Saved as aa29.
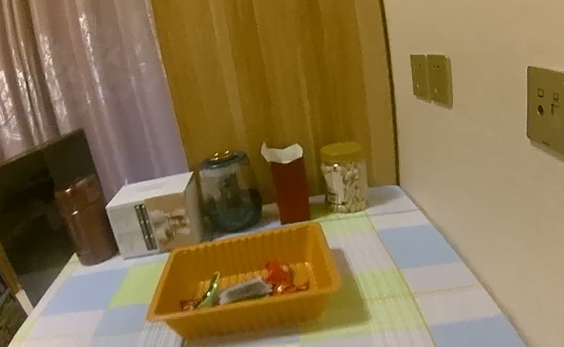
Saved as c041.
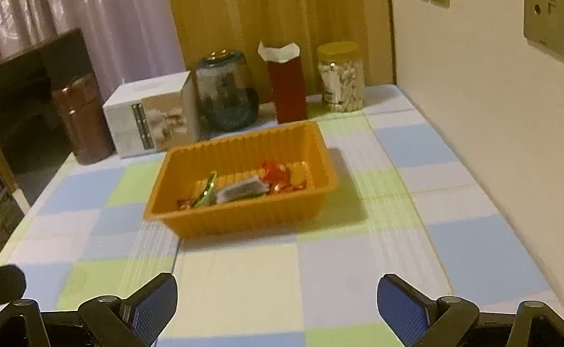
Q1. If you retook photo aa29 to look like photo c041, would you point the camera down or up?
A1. down

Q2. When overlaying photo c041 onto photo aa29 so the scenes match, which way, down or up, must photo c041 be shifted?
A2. down

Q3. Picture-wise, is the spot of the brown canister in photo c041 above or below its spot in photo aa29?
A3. above

